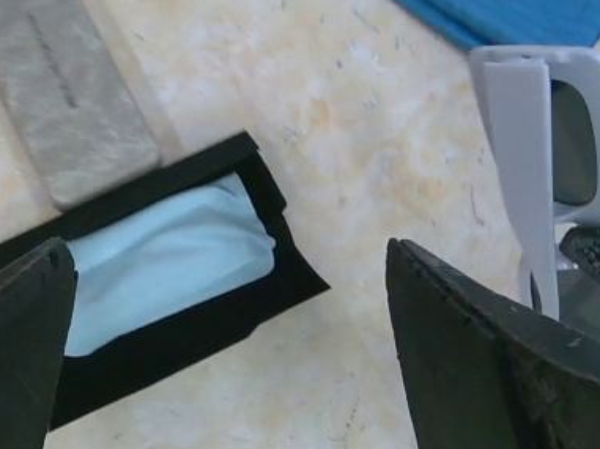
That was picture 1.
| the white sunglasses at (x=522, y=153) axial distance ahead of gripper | 43 millimetres |
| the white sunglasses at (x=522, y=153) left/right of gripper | Right |
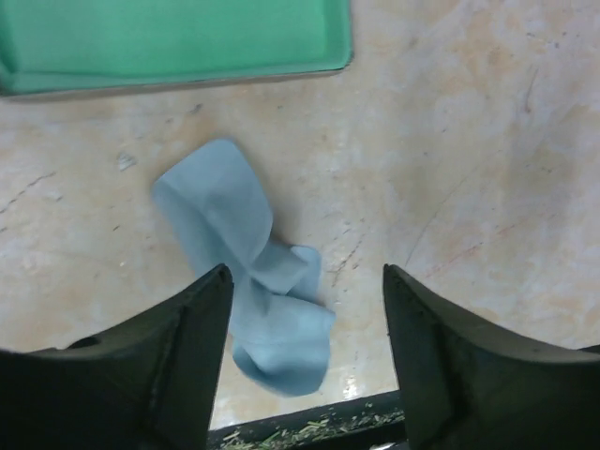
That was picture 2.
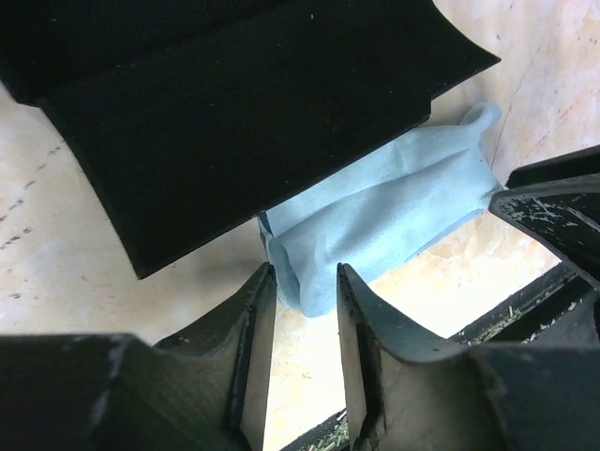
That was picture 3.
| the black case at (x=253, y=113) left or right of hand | Left |
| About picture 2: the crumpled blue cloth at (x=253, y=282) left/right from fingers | Left: 27 millimetres |
